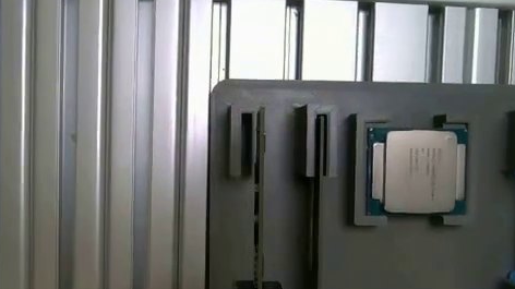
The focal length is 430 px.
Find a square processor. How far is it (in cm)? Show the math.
Pixel: (415, 165)
Opposite edges: (369, 170), (465, 170)
Size in pixels = 465 − 369 = 96 px
Real size ≈ 5.1 cm
Distance = focal length × real size ÷ size in pixels = 430 × 5.1 ÷ 96 = 22.8 cm
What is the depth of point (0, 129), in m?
0.23
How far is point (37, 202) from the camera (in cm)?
22.8
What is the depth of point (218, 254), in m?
0.23
